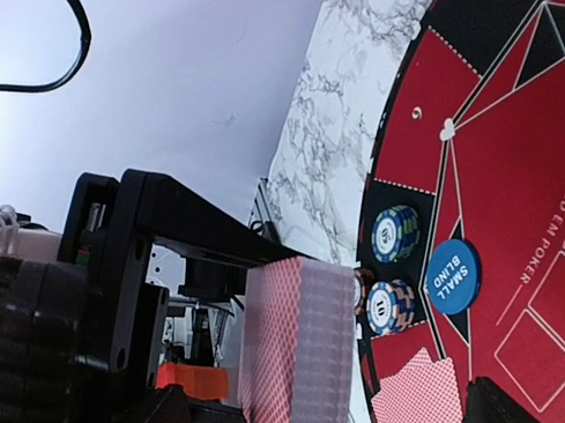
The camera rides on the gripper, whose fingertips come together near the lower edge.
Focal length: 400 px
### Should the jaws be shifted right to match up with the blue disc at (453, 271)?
yes

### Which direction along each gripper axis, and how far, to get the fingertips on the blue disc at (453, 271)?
right: 3.2 inches, down: 2.2 inches, forward: 5.4 inches

